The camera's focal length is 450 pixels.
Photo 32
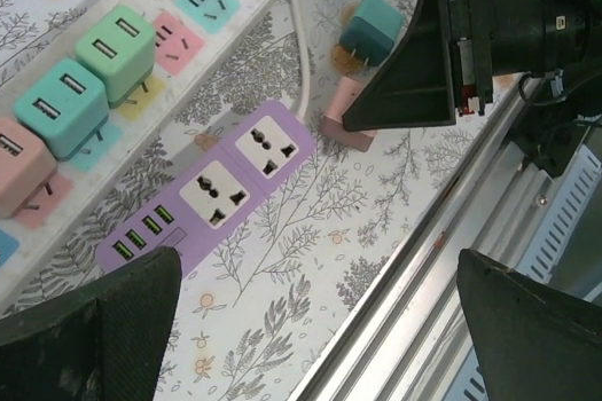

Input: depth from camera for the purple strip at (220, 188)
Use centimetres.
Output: Somewhere near 28.9 cm.
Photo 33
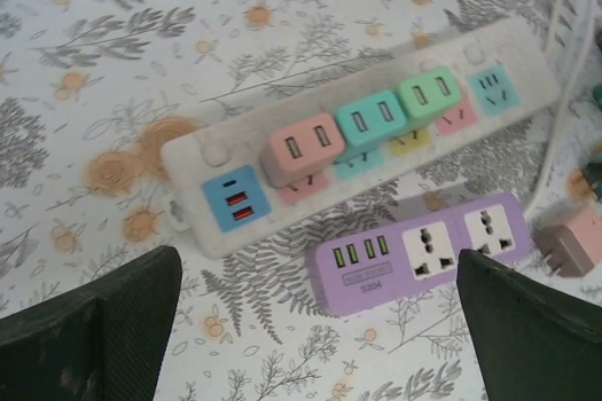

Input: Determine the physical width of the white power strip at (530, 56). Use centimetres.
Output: Around 7.7 cm across.
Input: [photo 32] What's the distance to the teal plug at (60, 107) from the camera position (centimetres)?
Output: I'd say 22.0 cm.
